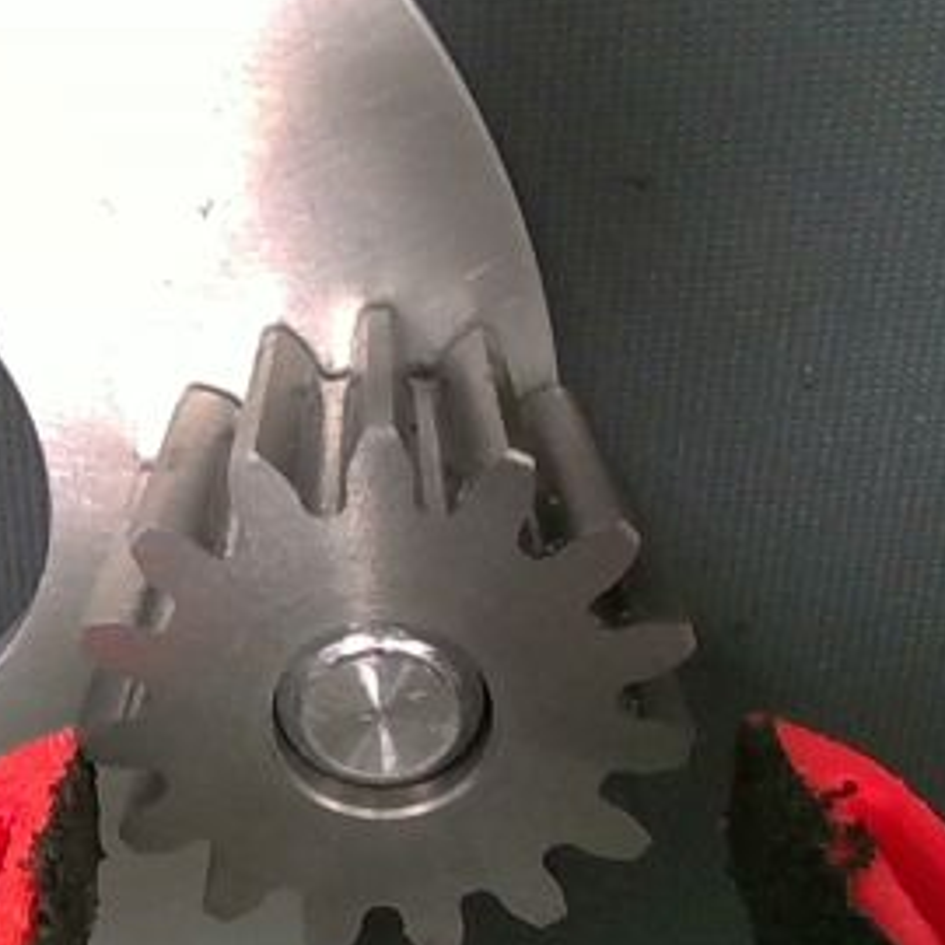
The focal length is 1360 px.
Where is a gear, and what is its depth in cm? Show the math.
Position in the image: (369, 656)
Opposite edges: (134, 537), (683, 757)
Apparent size = √((683 − 134)² + (757 − 537)²) = 591 px
Real size ≈ 3.9 cm
Depth = focal length × real size / apparent size = 1360 × 3.9 / 591 = 9.0 cm
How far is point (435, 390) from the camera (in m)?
0.101
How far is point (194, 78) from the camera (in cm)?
10.1
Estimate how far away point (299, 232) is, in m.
0.105
